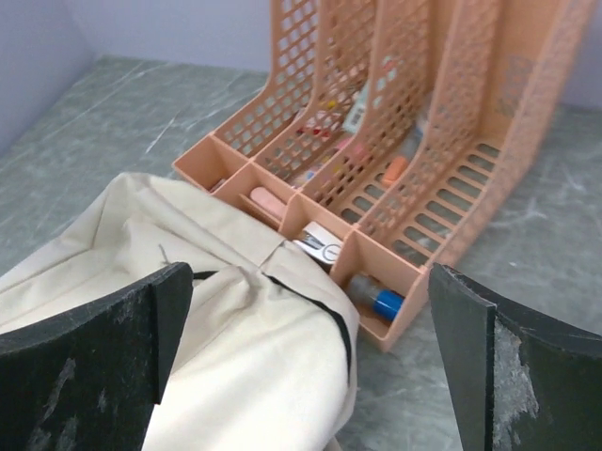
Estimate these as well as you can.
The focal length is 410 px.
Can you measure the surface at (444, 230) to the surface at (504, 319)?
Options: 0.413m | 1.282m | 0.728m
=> 0.413m
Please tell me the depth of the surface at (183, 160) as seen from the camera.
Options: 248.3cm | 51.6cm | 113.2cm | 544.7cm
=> 51.6cm
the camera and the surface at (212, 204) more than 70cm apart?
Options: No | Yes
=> No
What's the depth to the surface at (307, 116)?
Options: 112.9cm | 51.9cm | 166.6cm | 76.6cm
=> 51.9cm
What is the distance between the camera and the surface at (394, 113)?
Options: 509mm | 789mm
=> 509mm
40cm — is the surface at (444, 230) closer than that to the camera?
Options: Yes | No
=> No
